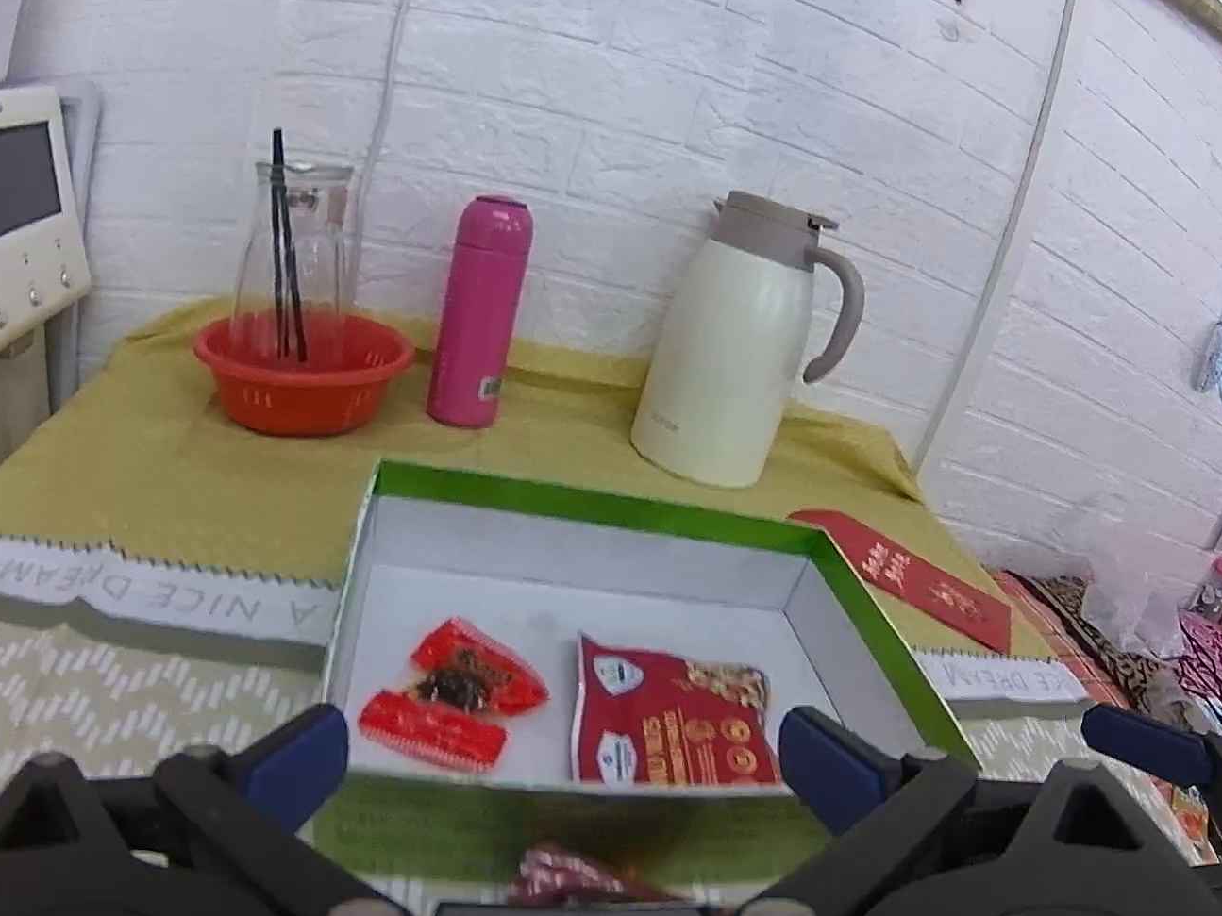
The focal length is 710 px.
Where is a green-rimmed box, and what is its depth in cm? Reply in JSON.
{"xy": [591, 503], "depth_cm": 40.5}
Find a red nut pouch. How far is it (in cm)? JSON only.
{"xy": [671, 712], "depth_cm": 34.2}
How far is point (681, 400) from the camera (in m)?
0.609
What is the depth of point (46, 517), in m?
0.355
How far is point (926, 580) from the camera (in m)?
0.570
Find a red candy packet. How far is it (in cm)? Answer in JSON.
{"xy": [453, 693], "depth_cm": 31.6}
